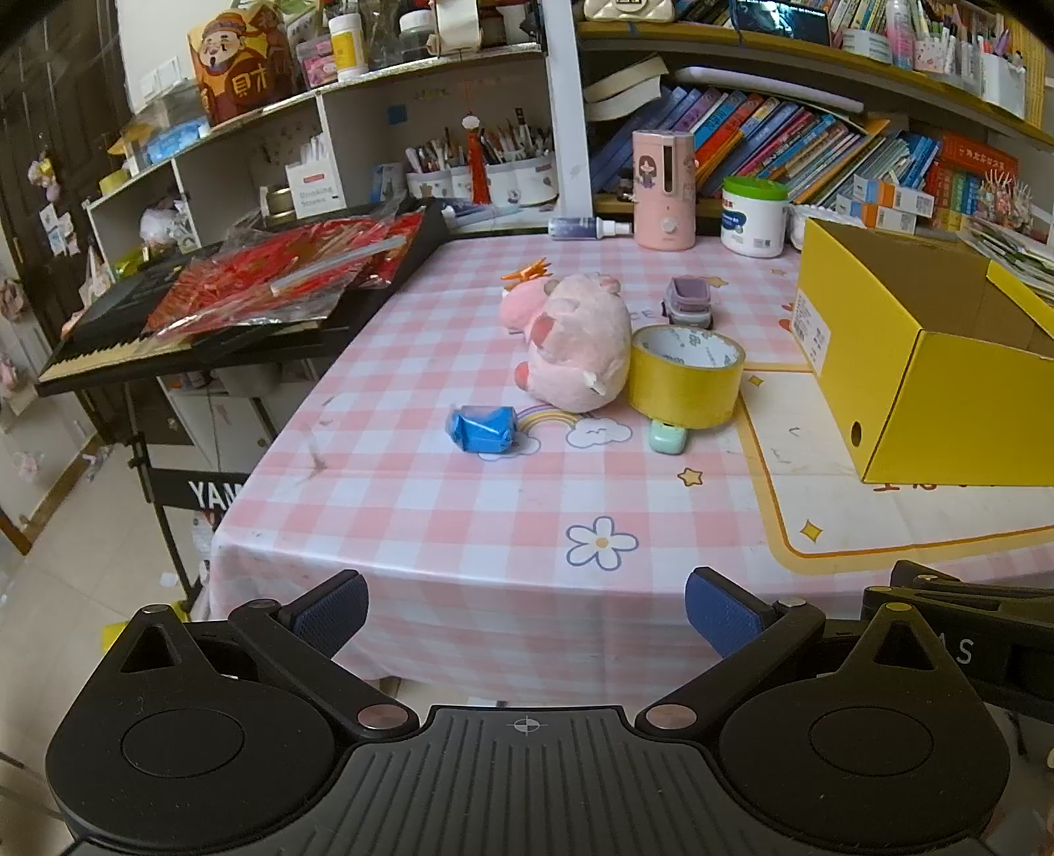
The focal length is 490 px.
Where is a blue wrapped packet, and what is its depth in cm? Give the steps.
Location: (482, 428)
Edge pixels: (446, 429), (516, 431)
Size in pixels = sqrt((516 - 446)^2 + (431 - 429)^2) = 70 px
True size: about 4.8 cm
Depth = focal length * true size / size in pixels = 490 * 4.8 / 70 = 33.6 cm
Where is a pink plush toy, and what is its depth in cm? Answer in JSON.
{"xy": [573, 339], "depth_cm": 30.6}
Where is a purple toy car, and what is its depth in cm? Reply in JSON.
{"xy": [689, 302], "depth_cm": 41.3}
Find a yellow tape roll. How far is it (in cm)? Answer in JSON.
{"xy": [685, 375], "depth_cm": 30.0}
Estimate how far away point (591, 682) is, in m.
0.29
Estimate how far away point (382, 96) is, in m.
0.80
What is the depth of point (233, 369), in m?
1.03
